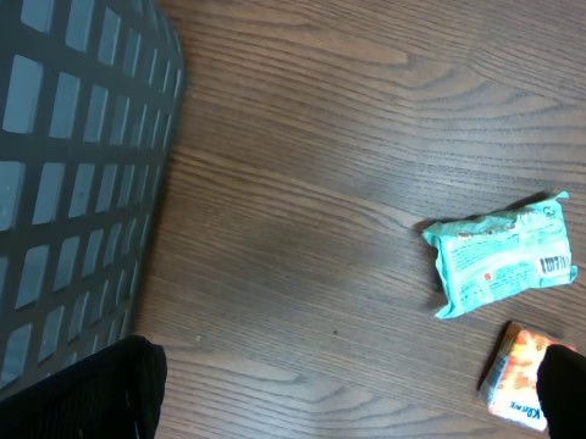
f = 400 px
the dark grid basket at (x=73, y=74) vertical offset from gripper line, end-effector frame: 6 centimetres up
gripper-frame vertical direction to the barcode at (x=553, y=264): down
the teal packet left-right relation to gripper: right
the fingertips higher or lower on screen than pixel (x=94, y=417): higher
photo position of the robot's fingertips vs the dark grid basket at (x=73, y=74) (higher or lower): lower
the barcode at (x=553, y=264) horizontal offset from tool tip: 16 centimetres to the right
